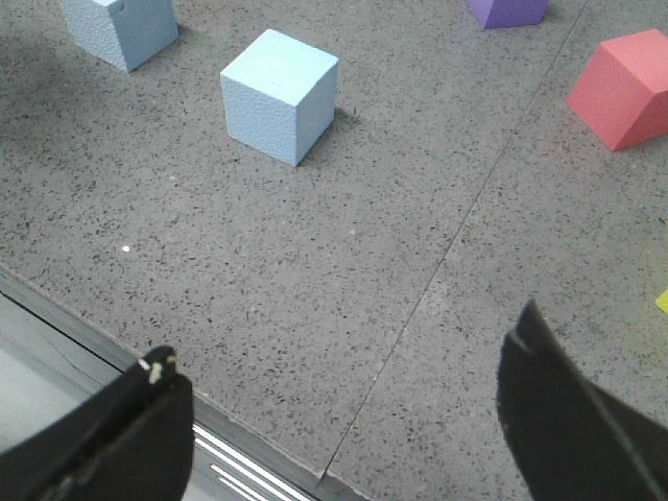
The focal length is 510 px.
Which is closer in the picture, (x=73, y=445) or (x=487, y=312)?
(x=73, y=445)

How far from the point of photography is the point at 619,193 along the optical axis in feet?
1.281

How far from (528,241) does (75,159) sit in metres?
0.325

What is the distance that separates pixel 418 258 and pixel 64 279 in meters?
0.223

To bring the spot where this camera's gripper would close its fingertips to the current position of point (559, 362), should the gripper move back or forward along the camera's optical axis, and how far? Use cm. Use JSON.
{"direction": "back", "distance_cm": 1.9}

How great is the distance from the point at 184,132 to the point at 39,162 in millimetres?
101

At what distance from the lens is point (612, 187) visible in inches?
15.48

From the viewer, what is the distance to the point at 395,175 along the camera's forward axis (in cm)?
38.3

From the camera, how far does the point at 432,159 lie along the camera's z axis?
0.396 metres

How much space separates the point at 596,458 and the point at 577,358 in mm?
264

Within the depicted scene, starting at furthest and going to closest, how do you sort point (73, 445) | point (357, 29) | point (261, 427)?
point (357, 29) > point (261, 427) > point (73, 445)

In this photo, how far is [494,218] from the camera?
0.368 meters

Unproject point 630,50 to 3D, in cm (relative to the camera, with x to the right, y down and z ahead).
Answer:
(22.7, -14.2, 39.2)

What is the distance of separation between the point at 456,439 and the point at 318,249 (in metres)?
0.141

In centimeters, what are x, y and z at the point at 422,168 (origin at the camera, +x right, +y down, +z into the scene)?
(6.9, -5.3, 38.9)

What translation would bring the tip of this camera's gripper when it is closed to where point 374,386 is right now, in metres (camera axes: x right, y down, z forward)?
(0.022, 0.052, 0.177)

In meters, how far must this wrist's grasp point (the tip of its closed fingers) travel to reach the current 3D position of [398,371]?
0.192

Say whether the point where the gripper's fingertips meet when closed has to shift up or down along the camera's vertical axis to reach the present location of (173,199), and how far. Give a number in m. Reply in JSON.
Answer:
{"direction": "up", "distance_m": 0.059}

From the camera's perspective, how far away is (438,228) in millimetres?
359

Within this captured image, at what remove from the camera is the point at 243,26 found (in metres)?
0.470

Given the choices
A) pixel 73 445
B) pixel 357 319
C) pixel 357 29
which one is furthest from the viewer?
pixel 357 29

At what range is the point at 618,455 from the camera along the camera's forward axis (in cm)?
7.0

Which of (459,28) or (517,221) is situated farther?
(459,28)

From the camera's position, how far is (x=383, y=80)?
442mm

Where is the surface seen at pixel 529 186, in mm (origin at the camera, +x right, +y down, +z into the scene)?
(149, -39, 387)

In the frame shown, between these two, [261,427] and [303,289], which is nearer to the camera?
[261,427]

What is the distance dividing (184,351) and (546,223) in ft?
0.853
